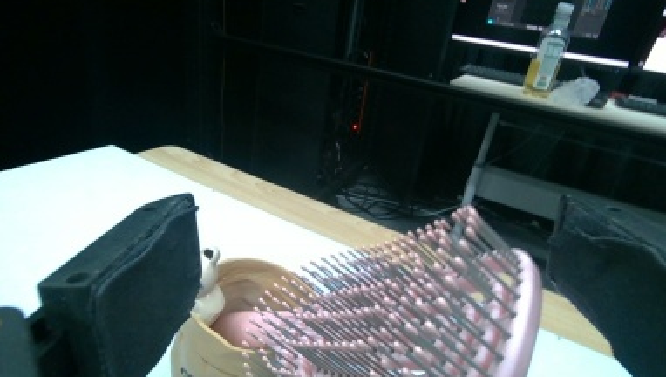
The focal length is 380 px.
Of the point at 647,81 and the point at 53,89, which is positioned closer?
the point at 53,89

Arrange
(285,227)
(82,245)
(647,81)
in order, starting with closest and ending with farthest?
(82,245) → (285,227) → (647,81)

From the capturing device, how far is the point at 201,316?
194 mm

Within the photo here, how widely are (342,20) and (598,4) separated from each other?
1.01 metres

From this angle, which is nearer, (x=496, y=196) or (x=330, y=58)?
(x=330, y=58)

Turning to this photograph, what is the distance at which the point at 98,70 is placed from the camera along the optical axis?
114.8 cm

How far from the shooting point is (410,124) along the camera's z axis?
1.65 m

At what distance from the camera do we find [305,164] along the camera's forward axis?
62.41 inches

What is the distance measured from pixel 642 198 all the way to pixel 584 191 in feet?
0.60

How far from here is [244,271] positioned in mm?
242

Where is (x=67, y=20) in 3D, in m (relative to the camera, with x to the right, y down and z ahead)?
(-0.725, -0.460, 1.036)

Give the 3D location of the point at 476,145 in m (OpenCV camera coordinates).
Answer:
(0.612, -0.182, 1.595)

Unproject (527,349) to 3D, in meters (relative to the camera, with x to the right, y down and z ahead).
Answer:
(0.035, 0.029, 0.067)

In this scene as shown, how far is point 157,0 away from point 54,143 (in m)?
0.54

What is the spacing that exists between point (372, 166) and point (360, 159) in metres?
0.09

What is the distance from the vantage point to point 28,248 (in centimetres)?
33.6

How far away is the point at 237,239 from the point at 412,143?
135.6 cm

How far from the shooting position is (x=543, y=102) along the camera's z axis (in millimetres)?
1038

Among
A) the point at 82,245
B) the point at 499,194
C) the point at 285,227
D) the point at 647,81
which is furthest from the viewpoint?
the point at 499,194

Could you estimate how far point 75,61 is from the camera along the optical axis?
109.1 centimetres

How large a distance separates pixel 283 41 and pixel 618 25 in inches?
43.77

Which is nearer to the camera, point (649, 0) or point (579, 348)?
point (579, 348)

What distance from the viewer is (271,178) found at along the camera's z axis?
157.1cm
